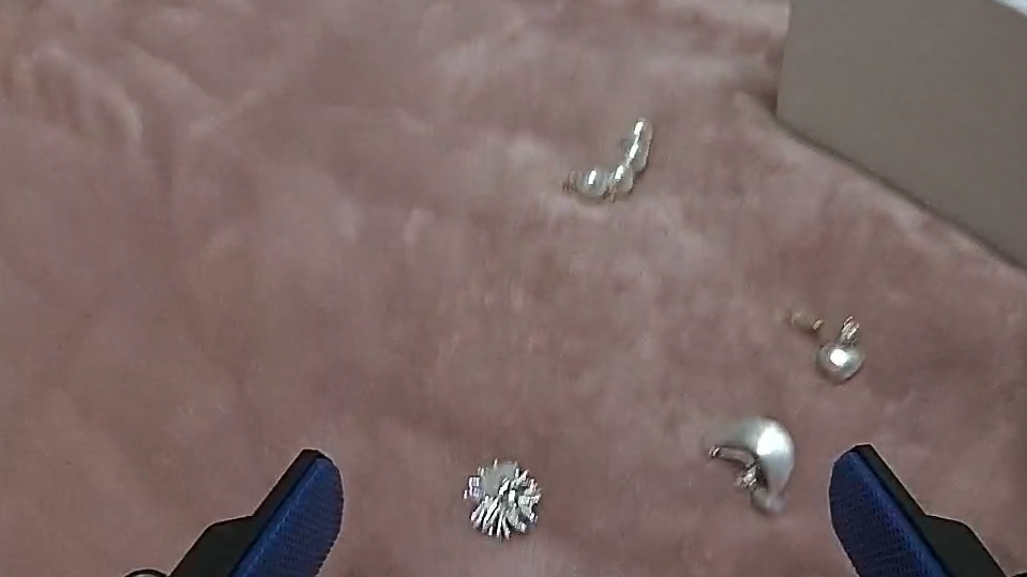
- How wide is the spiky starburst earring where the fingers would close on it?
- 0.018 m
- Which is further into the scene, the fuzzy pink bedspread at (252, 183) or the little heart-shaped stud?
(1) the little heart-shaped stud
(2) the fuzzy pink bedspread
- 2
